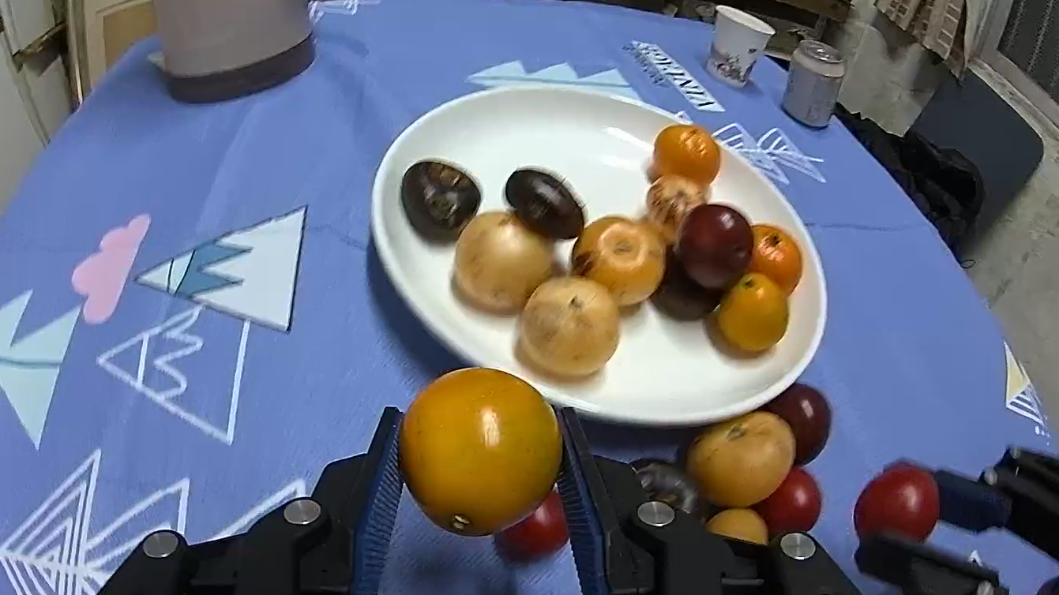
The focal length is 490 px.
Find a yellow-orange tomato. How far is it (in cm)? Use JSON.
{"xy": [480, 450], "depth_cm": 9.5}
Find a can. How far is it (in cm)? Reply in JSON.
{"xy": [814, 82], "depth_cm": 40.0}
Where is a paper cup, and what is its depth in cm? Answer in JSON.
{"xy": [737, 45], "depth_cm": 43.9}
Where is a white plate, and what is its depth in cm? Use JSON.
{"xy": [557, 132], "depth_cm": 32.5}
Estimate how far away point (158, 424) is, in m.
0.182
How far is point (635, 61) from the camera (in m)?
0.475
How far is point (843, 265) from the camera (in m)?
0.290
